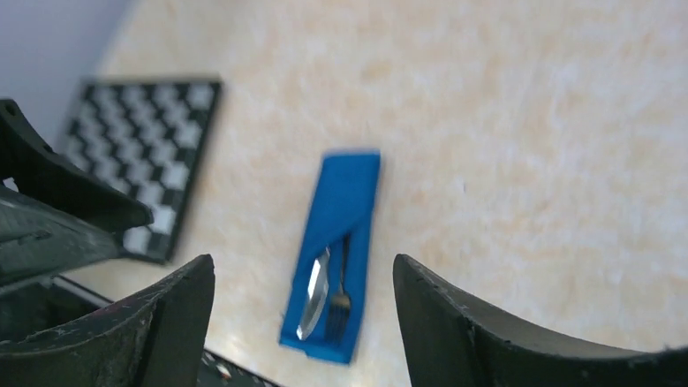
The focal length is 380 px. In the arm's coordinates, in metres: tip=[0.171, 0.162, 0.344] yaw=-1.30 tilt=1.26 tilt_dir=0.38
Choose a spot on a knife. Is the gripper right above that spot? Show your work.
Knife: at (320, 271)
Where the gripper would land: (396, 324)
Offset right in the picture ≈ -0.088 m
Offset up in the picture ≈ 0.064 m
Picture right, in the arm's axes = (cos(yaw), sin(yaw)) = (cos(-1.30), sin(-1.30)) = (0.267, -0.964)
Picture up, in the arm's axes = (-sin(yaw), cos(yaw)) = (0.964, 0.267)
Move = offset right · picture right + offset up · picture up = -0.088 · (0.267, -0.964) + 0.064 · (0.964, 0.267) = (0.038, 0.102) m
New position = tip + move = (0.171, 0.162) + (0.038, 0.102) = (0.209, 0.264) m
Length of the move = √(0.038² + 0.102²) = 0.109 m
Lined up (within 0.02 m)? 0.109 ≥ 0.02, so no
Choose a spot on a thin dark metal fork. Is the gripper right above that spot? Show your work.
Thin dark metal fork: at (340, 304)
Where the gripper would land: (396, 324)
Offset right in the picture ≈ -0.064 m
Offset up in the picture ≈ 0.024 m
Picture right, in the arm's axes = (cos(yaw), sin(yaw)) = (cos(-1.30), sin(-1.30)) = (0.267, -0.964)
Picture up, in the arm's axes = (-sin(yaw), cos(yaw)) = (0.964, 0.267)
Move = offset right · picture right + offset up · picture up = -0.064 · (0.267, -0.964) + 0.024 · (0.964, 0.267) = (0.006, 0.068) m
New position = tip + move = (0.171, 0.162) + (0.006, 0.068) = (0.177, 0.230) m
Length of the move = √(0.006² + 0.068²) = 0.068 m
Lined up (within 0.02 m)? 0.068 ≥ 0.02, so no
